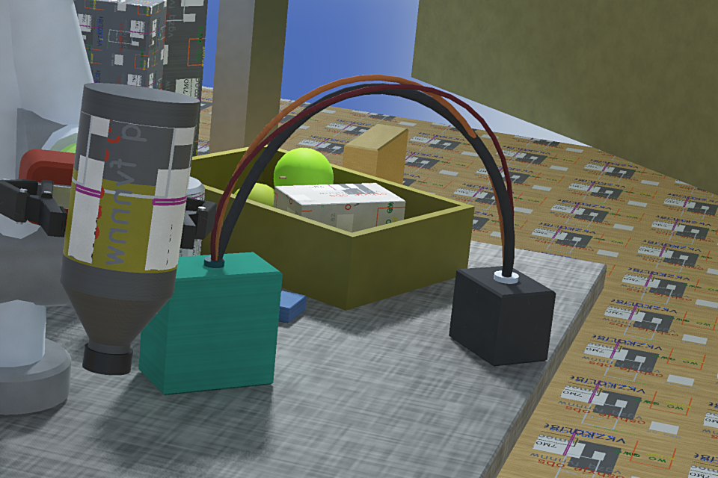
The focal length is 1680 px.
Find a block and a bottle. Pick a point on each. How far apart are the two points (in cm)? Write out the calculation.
Block: pixel (291, 306), depth ~ 158.3 cm
Bottle: pixel (126, 214), depth ~ 99.3 cm
Difference in the image plane ~ 10.7 cm
Depth difference = 158.3 - 99.3 = 59.0 cm
Straight-line distance = sqrt(difference in the image plane**2 + depth difference**2) = sqrt(10.7**2 + 59.0**2) = 60.0 cm
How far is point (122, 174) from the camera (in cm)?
98.9
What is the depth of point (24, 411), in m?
1.312
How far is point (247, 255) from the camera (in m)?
1.434
